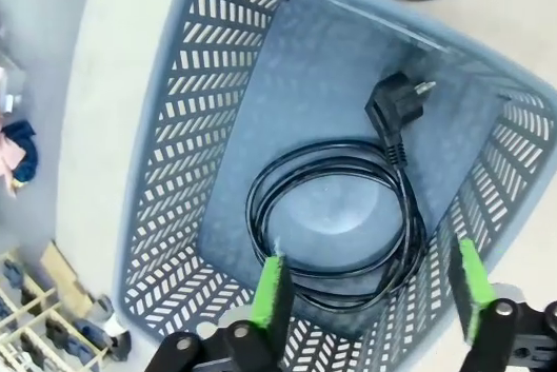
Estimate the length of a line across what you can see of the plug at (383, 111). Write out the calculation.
Real size ≈ 3.4 cm
Edges: (365, 105), (410, 122)
Size in pixels = √((410 − 365)² + (122 − 105)²) = 48 px
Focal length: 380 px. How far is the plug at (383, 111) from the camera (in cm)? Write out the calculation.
Depth = focal length × real size ÷ size in pixels = 380 × 3.4 ÷ 48 = 26.9 cm
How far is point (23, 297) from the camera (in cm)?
227.5
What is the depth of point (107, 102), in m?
1.625
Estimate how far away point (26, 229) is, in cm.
225.6
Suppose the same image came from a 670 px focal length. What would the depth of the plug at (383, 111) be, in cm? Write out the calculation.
Depth = focal length × real size ÷ size in pixels = 670 × 3.4 ÷ 48 = 47.5 cm
